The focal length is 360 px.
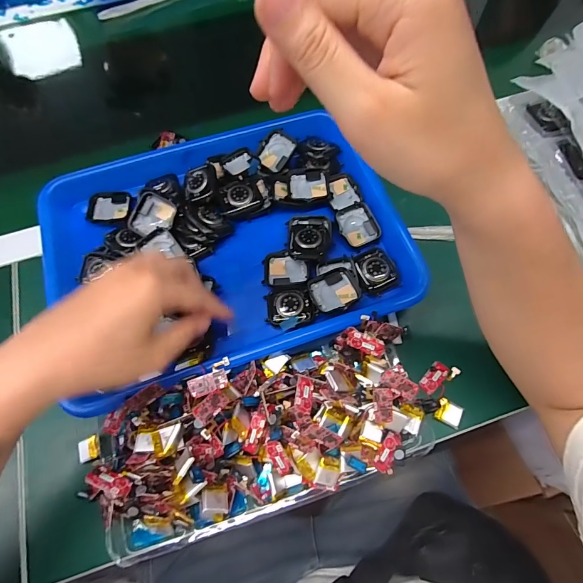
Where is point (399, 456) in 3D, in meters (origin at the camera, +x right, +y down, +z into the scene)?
(0.084, 0.128, 0.278)

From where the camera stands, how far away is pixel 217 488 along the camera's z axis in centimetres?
26.8

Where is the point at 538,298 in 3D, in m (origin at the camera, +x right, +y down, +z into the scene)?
(0.135, 0.004, 0.196)

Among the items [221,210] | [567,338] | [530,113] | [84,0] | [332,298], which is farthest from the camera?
[84,0]

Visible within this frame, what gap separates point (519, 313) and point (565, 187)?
8.94 inches

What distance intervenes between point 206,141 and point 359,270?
20.8cm

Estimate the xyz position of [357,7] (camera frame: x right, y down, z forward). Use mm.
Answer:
(23, -100, 126)

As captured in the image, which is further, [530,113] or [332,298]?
[530,113]

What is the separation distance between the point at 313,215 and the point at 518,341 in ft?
0.667

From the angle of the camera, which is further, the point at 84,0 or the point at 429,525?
the point at 84,0

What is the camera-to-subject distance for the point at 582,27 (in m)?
0.343

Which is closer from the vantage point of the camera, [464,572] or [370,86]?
[370,86]

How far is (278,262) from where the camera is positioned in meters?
0.343

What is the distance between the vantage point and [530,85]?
0.386m

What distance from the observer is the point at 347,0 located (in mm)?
126

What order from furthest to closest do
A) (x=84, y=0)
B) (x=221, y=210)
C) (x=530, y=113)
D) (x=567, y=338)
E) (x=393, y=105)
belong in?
(x=84, y=0) > (x=530, y=113) > (x=221, y=210) > (x=567, y=338) > (x=393, y=105)

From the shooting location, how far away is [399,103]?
130 mm

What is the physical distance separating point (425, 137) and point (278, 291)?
21.3cm

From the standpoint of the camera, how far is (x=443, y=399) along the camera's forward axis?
1.003 ft

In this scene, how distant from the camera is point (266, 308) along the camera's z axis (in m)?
0.325

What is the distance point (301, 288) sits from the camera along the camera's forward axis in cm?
32.7

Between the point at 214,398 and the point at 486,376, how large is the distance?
227 millimetres

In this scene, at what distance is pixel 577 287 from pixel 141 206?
1.118 ft
